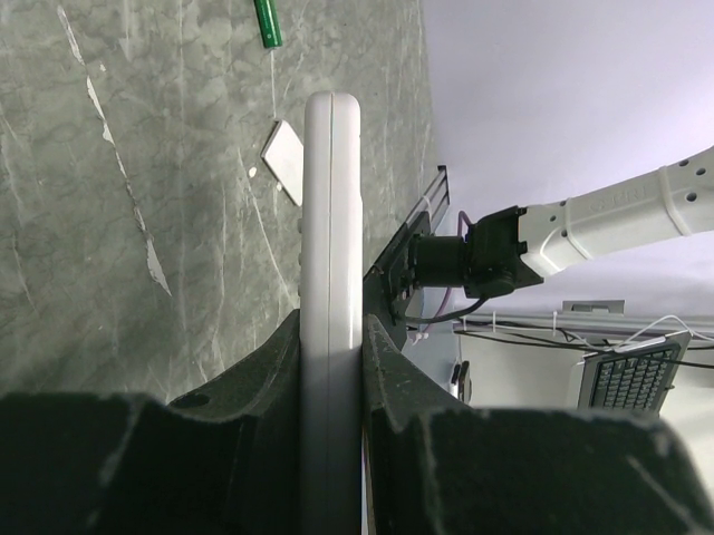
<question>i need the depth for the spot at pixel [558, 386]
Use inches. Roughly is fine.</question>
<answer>The spot at pixel [558, 386] sits about 37 in away.</answer>
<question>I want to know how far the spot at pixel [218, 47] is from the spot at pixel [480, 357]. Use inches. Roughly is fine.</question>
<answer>I'd say 35 in.</answer>
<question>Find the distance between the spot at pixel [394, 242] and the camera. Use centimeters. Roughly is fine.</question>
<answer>Around 49 cm.</answer>
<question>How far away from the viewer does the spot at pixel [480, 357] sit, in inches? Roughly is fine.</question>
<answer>Its depth is about 39 in.</answer>
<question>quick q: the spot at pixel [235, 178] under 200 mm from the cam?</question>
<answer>no</answer>
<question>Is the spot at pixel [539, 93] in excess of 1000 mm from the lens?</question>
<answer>no</answer>
